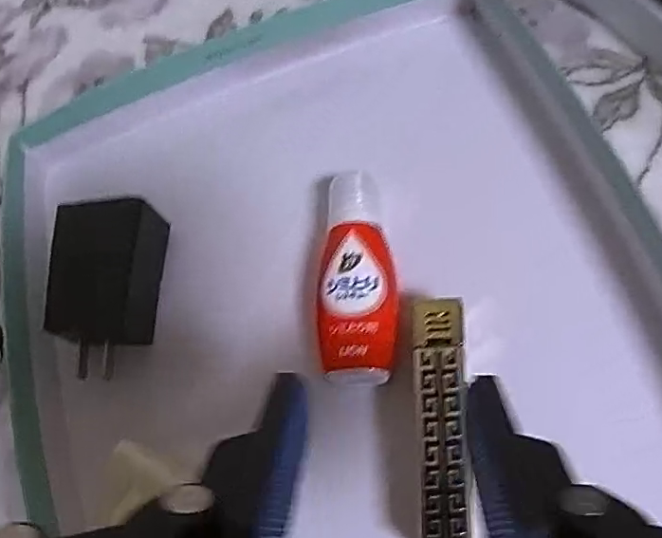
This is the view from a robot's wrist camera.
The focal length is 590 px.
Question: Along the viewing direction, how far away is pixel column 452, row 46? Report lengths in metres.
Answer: around 0.249m

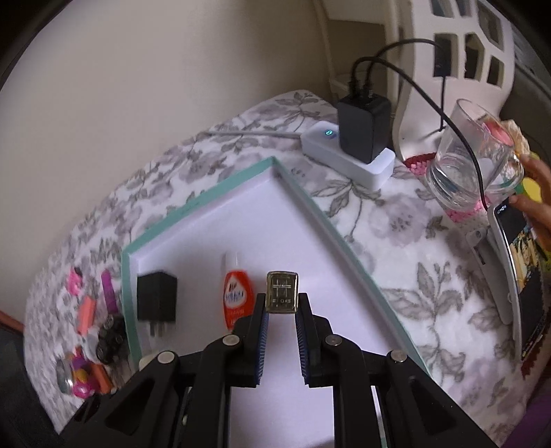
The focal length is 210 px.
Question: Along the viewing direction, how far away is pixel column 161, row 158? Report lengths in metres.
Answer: around 0.381m

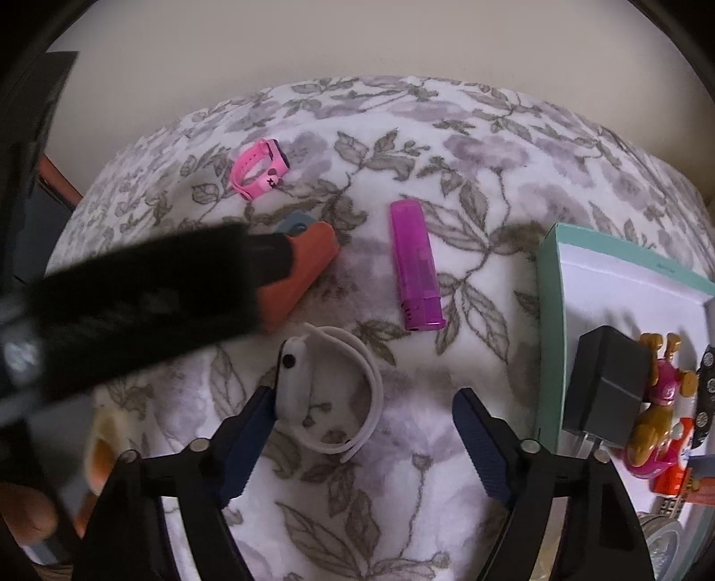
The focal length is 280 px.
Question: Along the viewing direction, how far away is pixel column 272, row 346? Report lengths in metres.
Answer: around 0.149m

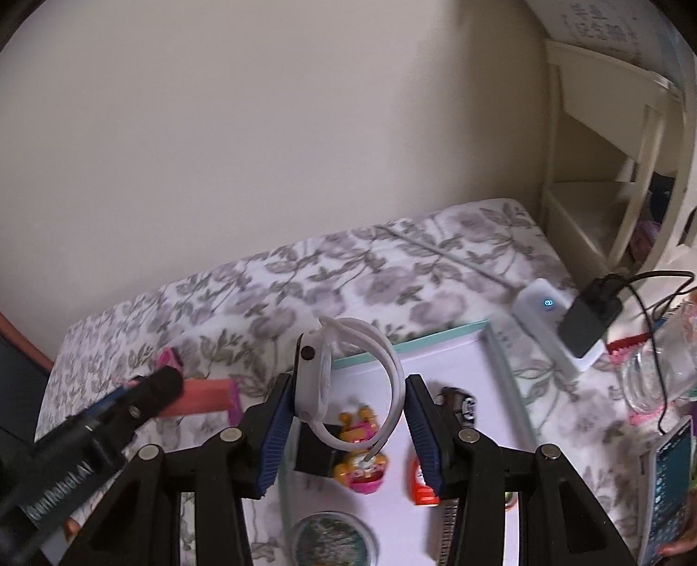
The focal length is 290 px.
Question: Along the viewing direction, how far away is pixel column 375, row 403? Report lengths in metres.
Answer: around 0.269m

